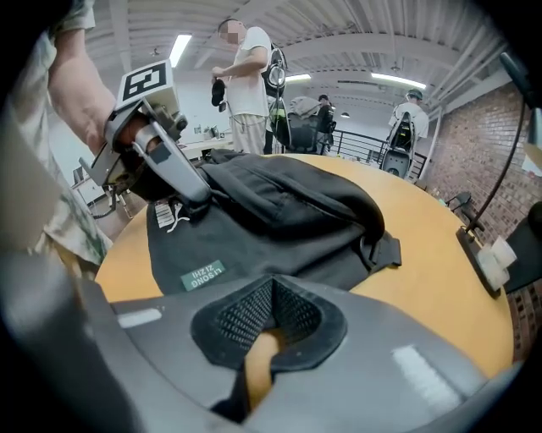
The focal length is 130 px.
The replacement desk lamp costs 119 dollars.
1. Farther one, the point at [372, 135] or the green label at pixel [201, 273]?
the point at [372, 135]
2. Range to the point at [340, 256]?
9.9 cm
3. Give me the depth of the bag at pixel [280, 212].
11.4 cm
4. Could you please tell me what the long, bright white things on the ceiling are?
They are ceiling lights.
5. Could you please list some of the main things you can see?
Table, dark fabric item, grippers, people, lights
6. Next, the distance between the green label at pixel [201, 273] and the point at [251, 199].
8.1 cm
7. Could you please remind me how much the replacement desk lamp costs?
The replacement desk lamp costs 119 dollars.
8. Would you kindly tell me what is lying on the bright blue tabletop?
The tabletop is actually yellow-orange; dark fabric lies on it.
